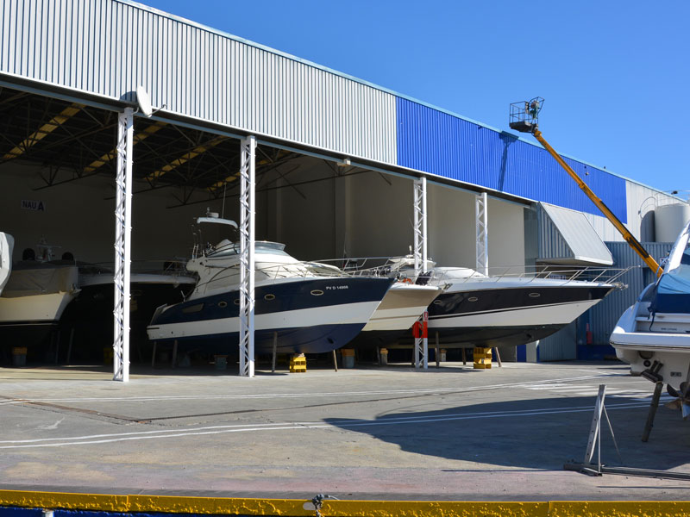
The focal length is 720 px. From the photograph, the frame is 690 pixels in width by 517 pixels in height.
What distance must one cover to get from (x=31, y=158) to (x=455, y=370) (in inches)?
653

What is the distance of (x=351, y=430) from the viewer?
8083 mm

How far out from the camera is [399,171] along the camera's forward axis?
21.9 m

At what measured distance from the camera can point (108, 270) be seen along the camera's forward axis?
2373 centimetres

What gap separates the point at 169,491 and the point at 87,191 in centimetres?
2740

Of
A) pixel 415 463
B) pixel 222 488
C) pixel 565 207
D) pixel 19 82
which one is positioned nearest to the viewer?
pixel 222 488

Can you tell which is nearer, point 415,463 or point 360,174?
point 415,463

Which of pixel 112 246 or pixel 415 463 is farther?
pixel 112 246

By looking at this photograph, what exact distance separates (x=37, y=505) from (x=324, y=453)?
3347mm

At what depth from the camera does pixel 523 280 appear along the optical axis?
20.4 m

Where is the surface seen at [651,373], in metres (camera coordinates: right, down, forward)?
(2.62, 0.99, 6.49)

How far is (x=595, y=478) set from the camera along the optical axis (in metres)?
5.41

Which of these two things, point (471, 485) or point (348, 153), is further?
point (348, 153)

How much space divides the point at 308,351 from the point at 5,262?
7.76m

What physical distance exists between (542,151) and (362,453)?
2262 centimetres

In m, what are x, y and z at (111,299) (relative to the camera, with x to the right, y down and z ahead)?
(-7.61, 1.34, 22.99)

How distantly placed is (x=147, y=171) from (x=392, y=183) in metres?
9.21

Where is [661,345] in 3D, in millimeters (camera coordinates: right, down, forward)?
(2545, 707, 6100)

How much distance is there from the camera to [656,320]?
6.61 m

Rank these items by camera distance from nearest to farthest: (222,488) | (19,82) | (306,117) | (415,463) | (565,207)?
(222,488)
(415,463)
(19,82)
(306,117)
(565,207)

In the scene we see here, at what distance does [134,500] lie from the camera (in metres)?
3.44

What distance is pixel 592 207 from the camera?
97.6 ft

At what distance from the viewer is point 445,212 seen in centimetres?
2620
